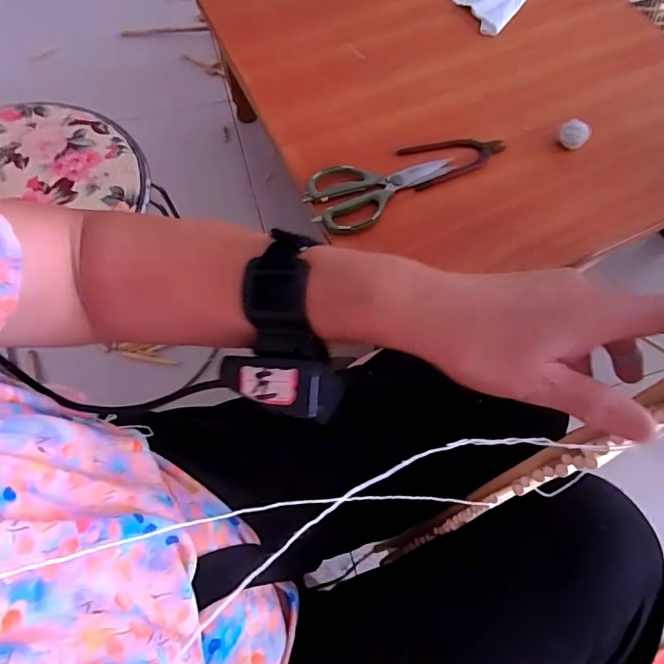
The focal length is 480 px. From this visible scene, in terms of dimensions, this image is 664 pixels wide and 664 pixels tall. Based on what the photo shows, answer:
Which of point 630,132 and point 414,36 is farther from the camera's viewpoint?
point 414,36

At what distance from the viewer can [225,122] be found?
0.981m

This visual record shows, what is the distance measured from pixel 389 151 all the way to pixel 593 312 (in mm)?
508

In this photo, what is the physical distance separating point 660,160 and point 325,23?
1.816 feet

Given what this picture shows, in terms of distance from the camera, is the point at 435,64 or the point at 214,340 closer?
the point at 214,340

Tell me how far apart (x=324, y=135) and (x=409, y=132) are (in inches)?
4.85

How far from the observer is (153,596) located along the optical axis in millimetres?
272

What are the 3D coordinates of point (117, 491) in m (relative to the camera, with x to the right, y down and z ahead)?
(-0.120, 0.089, 0.281)

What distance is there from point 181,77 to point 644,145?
3.181 feet

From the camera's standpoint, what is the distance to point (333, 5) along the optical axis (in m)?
0.772

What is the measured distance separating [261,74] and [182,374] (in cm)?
48.5

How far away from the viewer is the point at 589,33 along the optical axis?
2.507 feet

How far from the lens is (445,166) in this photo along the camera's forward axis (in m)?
0.639

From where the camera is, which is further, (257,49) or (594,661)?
(257,49)

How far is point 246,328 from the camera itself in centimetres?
27.5

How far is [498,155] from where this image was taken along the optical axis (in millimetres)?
648

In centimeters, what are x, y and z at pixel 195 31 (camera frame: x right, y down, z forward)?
(-30.5, -67.6, 106.4)

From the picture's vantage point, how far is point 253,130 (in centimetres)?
99.6

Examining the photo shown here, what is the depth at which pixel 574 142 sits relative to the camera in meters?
0.639

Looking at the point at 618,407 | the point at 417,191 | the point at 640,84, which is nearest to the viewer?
the point at 618,407

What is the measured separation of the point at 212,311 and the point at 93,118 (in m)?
0.452

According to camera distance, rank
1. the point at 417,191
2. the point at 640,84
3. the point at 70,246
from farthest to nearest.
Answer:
the point at 640,84 > the point at 417,191 > the point at 70,246

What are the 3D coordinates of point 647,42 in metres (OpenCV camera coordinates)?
(0.512, -0.469, 0.726)
